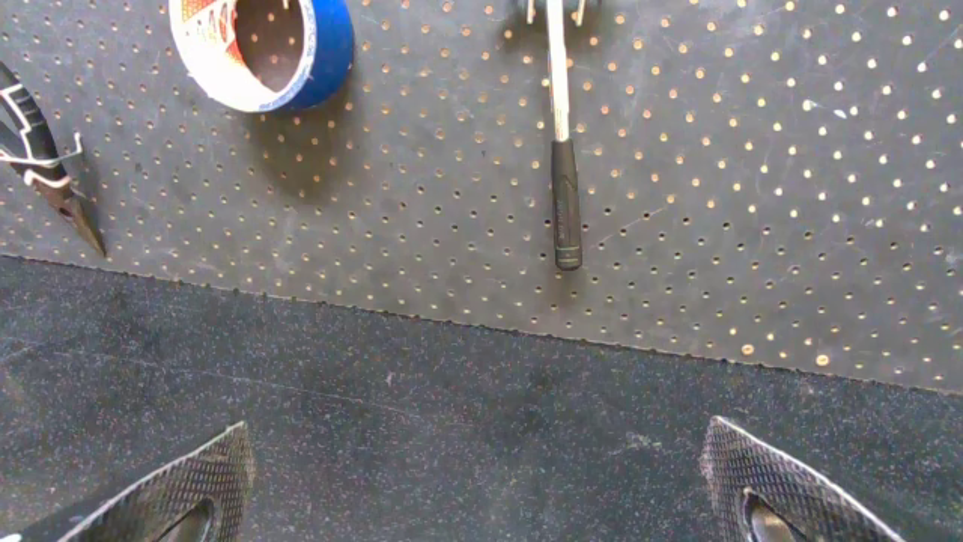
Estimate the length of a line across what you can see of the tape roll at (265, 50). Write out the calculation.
Physical span ≈ 9.7 cm
Opposite edges: (181, 56), (352, 56)
Apparent span = 352 − 181 = 171 px
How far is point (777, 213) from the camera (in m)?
0.31
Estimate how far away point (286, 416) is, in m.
0.30
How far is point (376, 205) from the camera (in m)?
0.36
